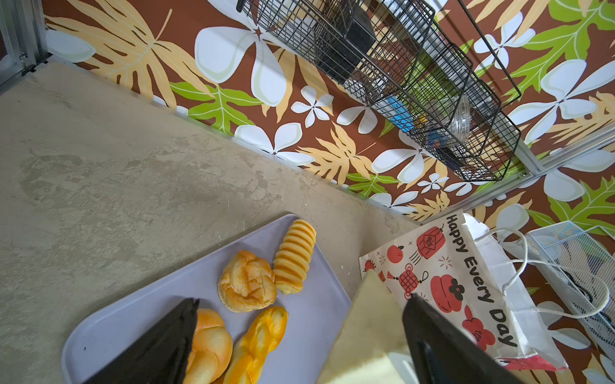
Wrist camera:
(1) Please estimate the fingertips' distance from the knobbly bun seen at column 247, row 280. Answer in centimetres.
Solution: About 25.5 centimeters.
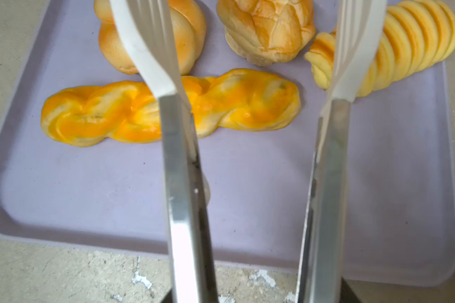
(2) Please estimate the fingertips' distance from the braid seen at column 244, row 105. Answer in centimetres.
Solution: About 12.5 centimeters.
